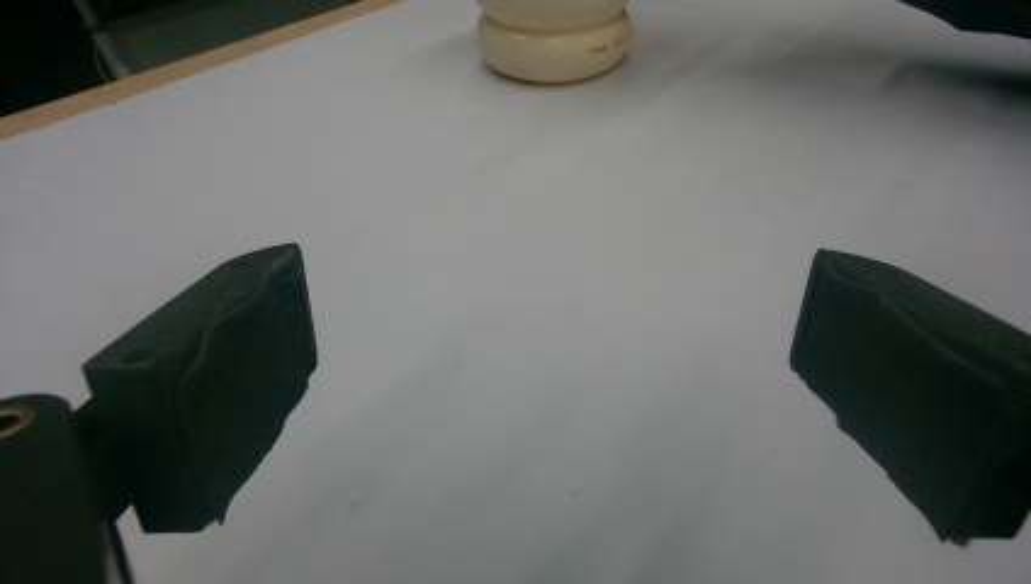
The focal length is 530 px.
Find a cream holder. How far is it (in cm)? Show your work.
Position in the image: (555, 42)
Opposite edges: (480, 42), (631, 42)
Apparent size = 631 - 480 = 151 px
Real size ≈ 9.7 cm
Depth = focal length * real size / apparent size = 530 * 9.7 / 151 = 34.0 cm
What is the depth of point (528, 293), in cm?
21.1
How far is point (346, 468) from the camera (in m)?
0.162
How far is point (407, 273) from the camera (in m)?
0.223
